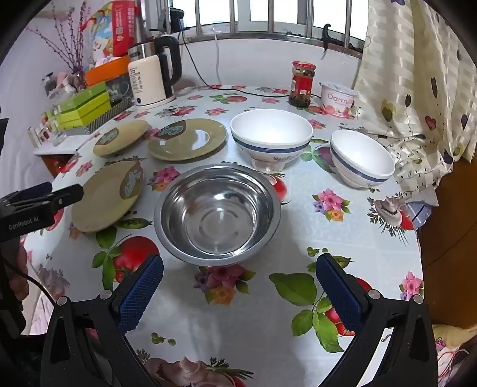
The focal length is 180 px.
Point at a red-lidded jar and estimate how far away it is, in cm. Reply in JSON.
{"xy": [302, 85], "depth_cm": 40.3}
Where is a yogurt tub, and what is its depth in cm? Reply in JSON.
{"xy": [338, 98], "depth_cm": 38.7}
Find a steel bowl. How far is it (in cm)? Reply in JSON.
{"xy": [218, 214], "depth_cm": 22.0}
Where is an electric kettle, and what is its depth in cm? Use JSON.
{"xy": [153, 77], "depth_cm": 42.5}
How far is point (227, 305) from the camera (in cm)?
15.4
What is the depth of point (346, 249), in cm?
18.5
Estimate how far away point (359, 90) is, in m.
0.443
